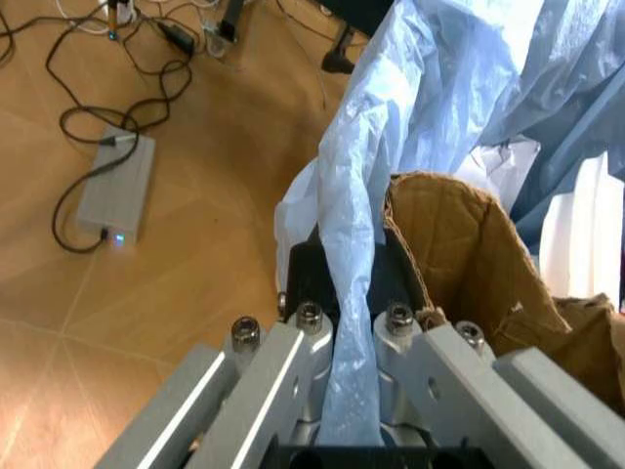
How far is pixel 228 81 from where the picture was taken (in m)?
1.258

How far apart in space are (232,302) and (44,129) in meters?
0.632

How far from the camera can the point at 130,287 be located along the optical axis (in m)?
0.799

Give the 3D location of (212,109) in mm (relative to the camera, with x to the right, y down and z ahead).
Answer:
(-365, -354, 1164)

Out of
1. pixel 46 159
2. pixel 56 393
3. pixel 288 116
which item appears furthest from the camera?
pixel 288 116

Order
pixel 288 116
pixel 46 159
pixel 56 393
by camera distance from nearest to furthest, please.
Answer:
pixel 56 393
pixel 46 159
pixel 288 116

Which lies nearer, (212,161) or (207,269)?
(207,269)

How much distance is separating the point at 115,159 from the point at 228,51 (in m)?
0.657

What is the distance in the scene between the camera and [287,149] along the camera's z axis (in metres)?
1.250

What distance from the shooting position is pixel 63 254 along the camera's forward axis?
0.766 metres

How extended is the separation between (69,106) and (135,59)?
27.0 centimetres

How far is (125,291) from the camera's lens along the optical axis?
791 millimetres

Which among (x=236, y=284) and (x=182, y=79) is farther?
(x=182, y=79)

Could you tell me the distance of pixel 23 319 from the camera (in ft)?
2.238

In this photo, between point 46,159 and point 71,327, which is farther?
point 46,159

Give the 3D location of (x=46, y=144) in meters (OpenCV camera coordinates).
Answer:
(-0.722, -0.192, 0.853)

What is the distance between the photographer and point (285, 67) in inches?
57.56

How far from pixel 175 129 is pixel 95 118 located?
0.738ft

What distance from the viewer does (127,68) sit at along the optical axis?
1.071 m

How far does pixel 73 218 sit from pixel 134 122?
12.14 inches

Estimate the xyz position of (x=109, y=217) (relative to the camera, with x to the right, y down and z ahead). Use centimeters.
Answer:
(-51.7, -4.0, 80.6)

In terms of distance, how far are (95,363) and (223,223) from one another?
431mm

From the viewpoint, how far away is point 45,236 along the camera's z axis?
2.502 ft
